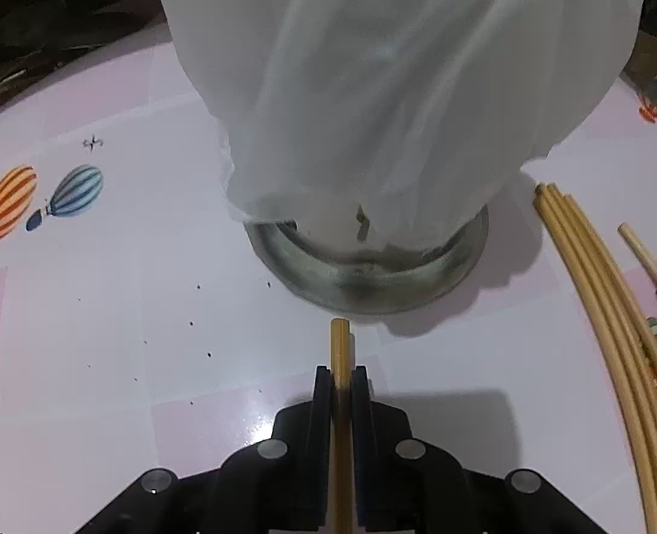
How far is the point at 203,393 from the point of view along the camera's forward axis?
5.43 inches

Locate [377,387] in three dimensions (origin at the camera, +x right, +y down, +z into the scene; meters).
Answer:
(0.019, 0.047, 0.139)

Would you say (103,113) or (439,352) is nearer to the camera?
(439,352)

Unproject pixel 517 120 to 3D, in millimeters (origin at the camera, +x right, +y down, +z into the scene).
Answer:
(37, -30, 63)

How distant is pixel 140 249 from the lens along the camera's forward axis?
17.0cm

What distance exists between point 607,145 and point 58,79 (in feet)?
1.524

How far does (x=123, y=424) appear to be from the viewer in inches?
5.12

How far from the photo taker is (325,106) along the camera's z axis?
6.3 centimetres

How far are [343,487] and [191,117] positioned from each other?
22.0 cm

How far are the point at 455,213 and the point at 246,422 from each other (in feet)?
0.350

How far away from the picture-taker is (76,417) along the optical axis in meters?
0.130

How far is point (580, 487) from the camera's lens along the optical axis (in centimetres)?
11.3

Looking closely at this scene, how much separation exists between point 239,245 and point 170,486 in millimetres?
122

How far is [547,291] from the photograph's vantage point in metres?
0.159

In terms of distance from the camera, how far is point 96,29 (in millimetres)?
353

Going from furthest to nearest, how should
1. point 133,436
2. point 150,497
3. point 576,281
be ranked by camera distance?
point 576,281
point 133,436
point 150,497

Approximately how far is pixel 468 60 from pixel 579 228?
167 millimetres

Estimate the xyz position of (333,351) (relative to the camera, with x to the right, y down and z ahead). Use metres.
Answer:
(0.002, 0.031, 0.135)

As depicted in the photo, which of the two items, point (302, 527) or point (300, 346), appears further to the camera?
point (300, 346)

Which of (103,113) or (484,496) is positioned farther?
(103,113)

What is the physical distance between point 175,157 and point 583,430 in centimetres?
25.5

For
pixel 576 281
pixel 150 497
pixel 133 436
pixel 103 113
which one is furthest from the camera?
pixel 103 113

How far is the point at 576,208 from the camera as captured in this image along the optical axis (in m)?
0.177
